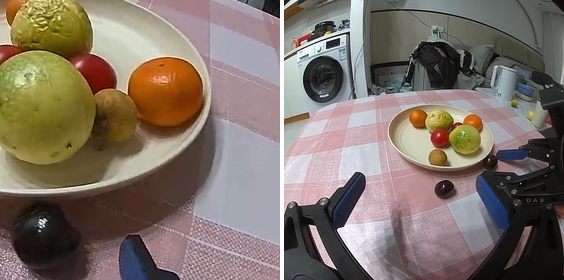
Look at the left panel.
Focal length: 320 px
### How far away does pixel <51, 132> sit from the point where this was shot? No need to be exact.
The camera is 11 centimetres from pixel <51, 132>.

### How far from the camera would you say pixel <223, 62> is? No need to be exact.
25 centimetres or so.

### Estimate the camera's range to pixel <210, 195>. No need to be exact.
I'd estimate 16 centimetres.

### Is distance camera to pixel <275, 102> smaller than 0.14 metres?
No

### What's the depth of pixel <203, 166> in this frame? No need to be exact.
It's roughly 17 centimetres from the lens.

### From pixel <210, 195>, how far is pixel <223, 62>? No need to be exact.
approx 13 centimetres

